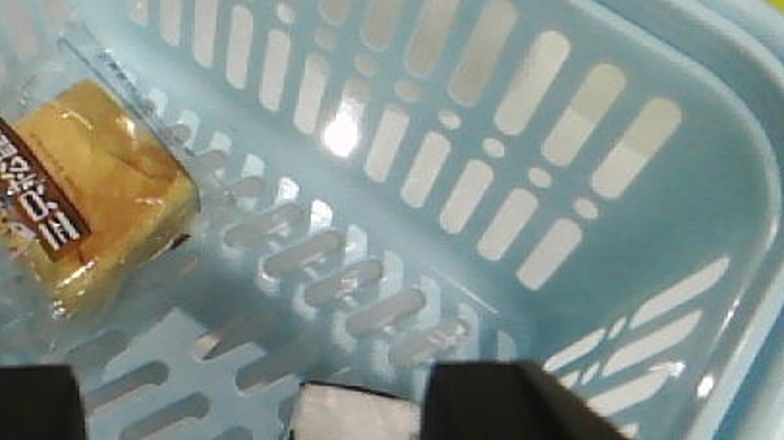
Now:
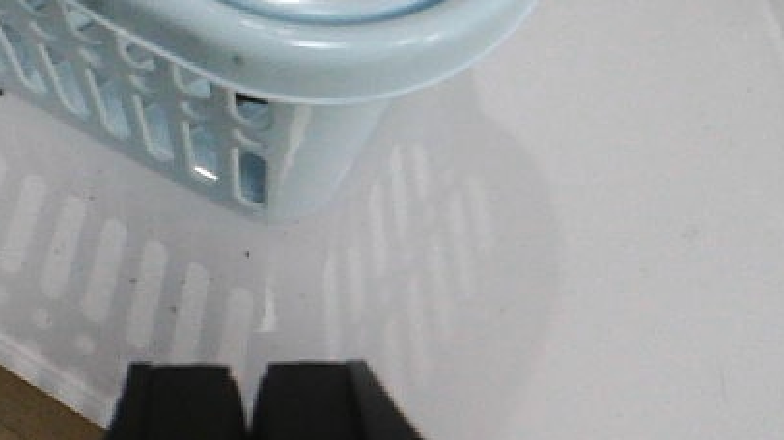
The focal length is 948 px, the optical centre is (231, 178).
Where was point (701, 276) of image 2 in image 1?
out of view
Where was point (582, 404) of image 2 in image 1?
out of view
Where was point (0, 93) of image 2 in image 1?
out of view
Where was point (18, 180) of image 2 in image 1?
out of view
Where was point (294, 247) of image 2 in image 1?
out of view
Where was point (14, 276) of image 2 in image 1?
out of view
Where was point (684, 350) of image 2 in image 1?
out of view
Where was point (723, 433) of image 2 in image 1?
out of view
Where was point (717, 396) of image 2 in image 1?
out of view
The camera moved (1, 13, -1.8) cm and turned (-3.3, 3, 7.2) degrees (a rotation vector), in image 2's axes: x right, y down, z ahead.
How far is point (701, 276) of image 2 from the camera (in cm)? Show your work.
Match in image 1: out of view, so can't triangulate
Depth ~ 37.5 cm
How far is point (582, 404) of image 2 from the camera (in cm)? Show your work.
Match in image 1: out of view, so can't triangulate
Depth ~ 35.4 cm
